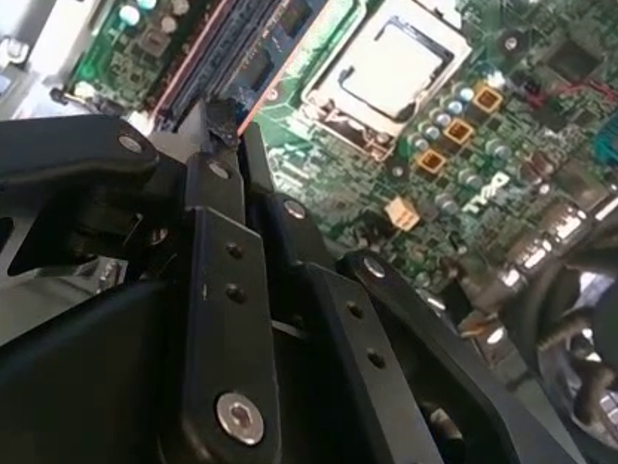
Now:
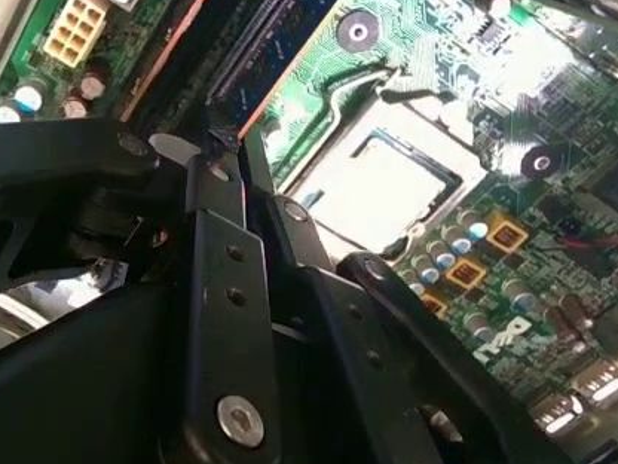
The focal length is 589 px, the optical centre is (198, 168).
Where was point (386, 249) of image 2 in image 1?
[399, 113]
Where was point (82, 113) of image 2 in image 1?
[184, 8]
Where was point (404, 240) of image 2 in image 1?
[412, 105]
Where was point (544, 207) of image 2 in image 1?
[514, 78]
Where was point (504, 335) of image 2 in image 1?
[489, 188]
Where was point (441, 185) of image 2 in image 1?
[439, 60]
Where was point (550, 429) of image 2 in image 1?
[527, 265]
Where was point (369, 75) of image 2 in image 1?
out of view
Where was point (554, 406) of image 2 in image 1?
[529, 244]
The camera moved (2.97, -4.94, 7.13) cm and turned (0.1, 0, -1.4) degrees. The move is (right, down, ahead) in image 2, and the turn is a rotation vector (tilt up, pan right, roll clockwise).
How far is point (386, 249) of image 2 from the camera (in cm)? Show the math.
In image 1: (399, 113)
Lens distortion: small
Without the rotation = (399, 113) rotated by (-0.1, 0, 1.4) degrees = (400, 119)
Disparity in y = 119 - 249 = -130 px
Pixels from centre = 119 - 168 = -49 px
Depth = (focal length * move down - pixels from centre * move ahead) / disparity = (589 * (-4.94) - (-49) * 7.13) / (-130) = (-2909.66 - (-349.37)) / (-130) = -2560.29 / (-130) = 19.7 cm
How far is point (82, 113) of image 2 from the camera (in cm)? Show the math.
In image 1: (184, 8)
Lens distortion: small
Without the rotation = (184, 8) rotated by (-0.1, 0, 1.4) degrees = (188, 9)
Disparity in x = 188 - 82 = 106 px
Pixels from centre = 188 - 198 = -10 px
Depth = (focal length * move right - pixels from centre * move ahead) / disparity = (589 * 2.97 - (-10) * 7.13) / 106 = (1749.33 - (-71.3)) / 106 = 1820.63 / 106 = 17.2 cm
